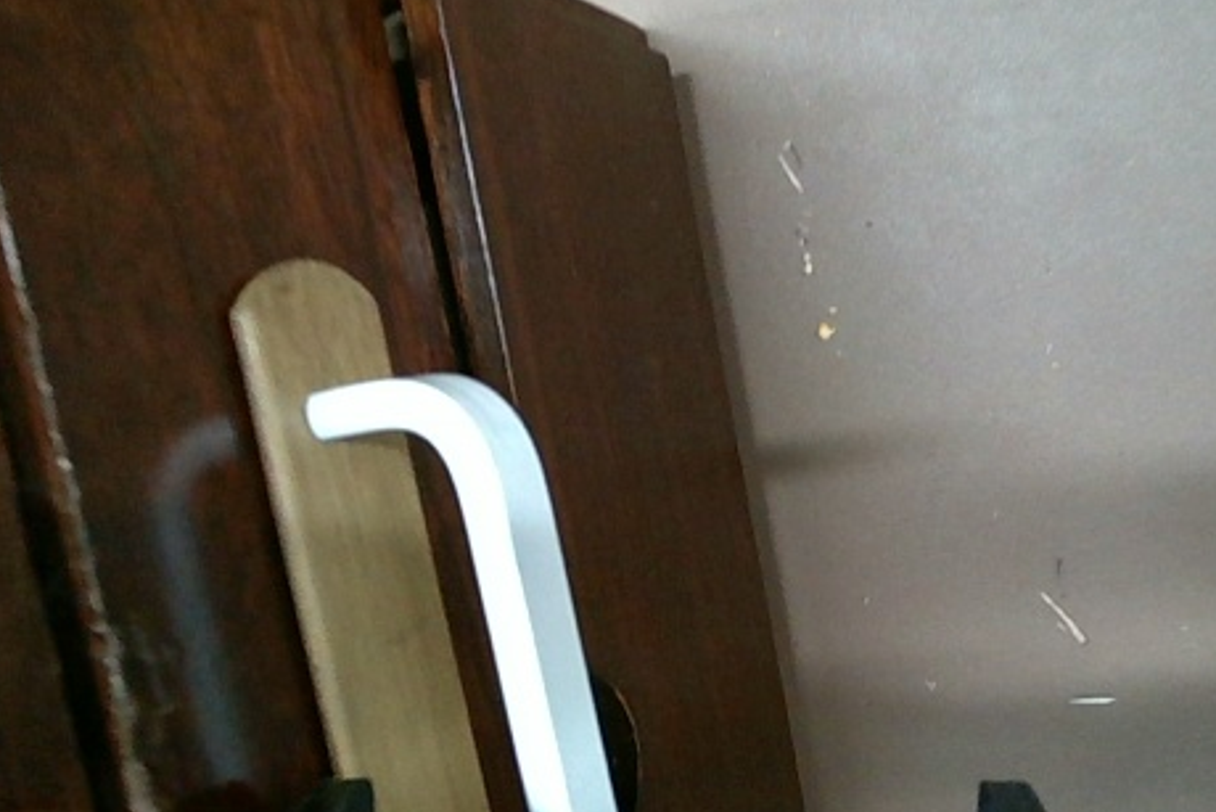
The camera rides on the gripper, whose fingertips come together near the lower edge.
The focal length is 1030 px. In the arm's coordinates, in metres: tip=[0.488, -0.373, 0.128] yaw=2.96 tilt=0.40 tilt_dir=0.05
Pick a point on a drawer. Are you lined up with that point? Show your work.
Drawer: at (670, 514)
Where the gripper would land: (889, 558)
Error right in the picture ~ -0.040 m
Error up in the picture ~ 0.024 m
Picture right, in the arm's axes = (cos(yaw), sin(yaw)) = (cos(2.96), sin(2.96)) = (-0.984, 0.181)
Picture up, in the arm's axes = (-sin(yaw), cos(yaw)) = (-0.181, -0.984)
Move = error right * picture right + error up * picture up = -0.040 * (-0.984, 0.181) + 0.024 * (-0.181, -0.984) = (0.035, -0.031) m
Target = tip + move = (0.488, -0.373) + (0.035, -0.031) = (0.523, -0.404) m
Length of the move = sqrt(0.035**2 + (-0.031)**2) = 0.047 m
Lined up (within 0.02 m)? 0.047 >= 0.02, so no
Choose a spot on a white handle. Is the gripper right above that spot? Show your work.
White handle: at (519, 644)
Where the gripper would land: (889, 558)
Error right in the picture ~ -0.016 m
Error up in the picture ~ 0.032 m (measured parallel to the ground, though from here the point appears below the landing spot)
Picture right, in the arm's axes = (cos(yaw), sin(yaw)) = (cos(2.96), sin(2.96)) = (-0.984, 0.181)
Picture up, in the arm's axes = (-sin(yaw), cos(yaw)) = (-0.181, -0.984)
Move = error right * picture right + error up * picture up = -0.016 * (-0.984, 0.181) + 0.032 * (-0.181, -0.984) = (0.010, -0.034) m
Target = tip + move = (0.488, -0.373) + (0.010, -0.034) = (0.498, -0.407) m
Length of the move = sqrt(0.010**2 + (-0.034)**2) = 0.035 m
Lined up (within 0.02 m)? 0.035 >= 0.02, so no
